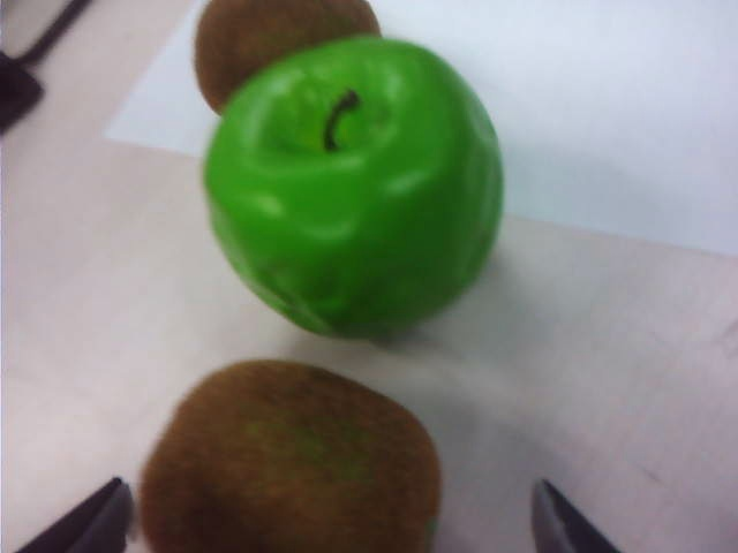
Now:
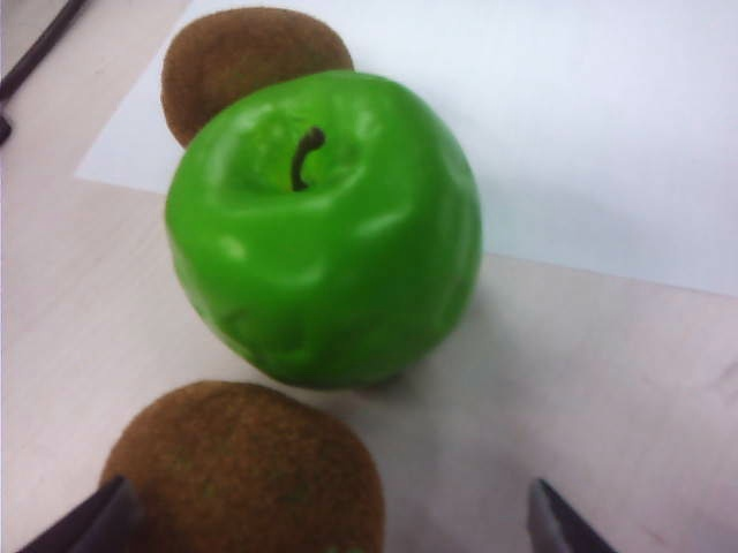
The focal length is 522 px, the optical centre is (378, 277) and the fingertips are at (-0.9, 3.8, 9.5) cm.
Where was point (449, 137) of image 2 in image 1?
[475, 100]
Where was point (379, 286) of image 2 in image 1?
[408, 238]
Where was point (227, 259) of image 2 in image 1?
[264, 215]
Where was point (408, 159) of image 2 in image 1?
[436, 120]
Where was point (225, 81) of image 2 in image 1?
[256, 45]
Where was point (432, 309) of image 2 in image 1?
[457, 262]
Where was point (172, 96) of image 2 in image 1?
[205, 59]
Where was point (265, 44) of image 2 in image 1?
[295, 9]
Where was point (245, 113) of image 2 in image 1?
[278, 78]
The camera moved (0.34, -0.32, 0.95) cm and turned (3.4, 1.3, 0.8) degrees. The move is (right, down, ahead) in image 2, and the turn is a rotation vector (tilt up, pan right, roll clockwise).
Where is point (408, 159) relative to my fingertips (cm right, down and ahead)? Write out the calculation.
Same point in image 1: (436, 120)
Lens distortion: small
Without the rotation = (436, 120) rotated by (-3.4, -1.3, -0.8) degrees = (421, 153)
Disparity in x = 421 − 408 = 13 px
Pixels from centre = 421 − 378 = 43 px
Depth = (focal length × move right − pixels from centre × move ahead) / disparity = (522 × 0.34 − 43 × 0.95) / 13 = (177.48 − 40.85) / 13 = 136.63 / 13 = 10.5 cm
Right of the camera = (x − centre x) × depth / focal length = (408 − 378) × 10.5 / 522 = 0.6 cm
Down from the camera = (y − centre y) × depth / focal length = (159 − 277) × 10.5 / 522 = -2.4 cm
From the fingertips = (right, down, depth) − fingertips = (0.6, -2.4, 10.5) − (-0.9, 3.8, 9.5) = (1.5, -6.2, 1.0) cm
If I closed now, would that point be between the fingertips? no
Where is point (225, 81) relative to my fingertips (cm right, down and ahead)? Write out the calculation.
Same point in image 1: (256, 45)
Lens distortion: small
Without the rotation = (256, 45) rotated by (-3.4, -1.3, -0.8) degrees = (244, 82)
Disparity in x = 244 − 225 = 19 px
Pixels from centre = 244 − 378 = -134 px
Depth = (focal length × move right − pixels from centre × move ahead) / disparity = (522 × 0.34 − (-134) × 0.95) / 19 = (177.48 − (-127.3)) / 19 = 304.78 / 19 = 16.0 cm
Right of the camera = (x − centre x) × depth / focal length = (225 − 378) × 16.0 / 522 = -4.7 cm
Down from the camera = (y − centre y) × depth / focal length = (81 − 277) × 16.0 / 522 = -6.0 cm
From the fingertips = (right, down, depth) − fingertips = (-4.7, -6.0, 16.0) − (-0.9, 3.8, 9.5) = (-3.8, -9.8, 6.5) cm
If I closed now, would that point be between the fingertips? no
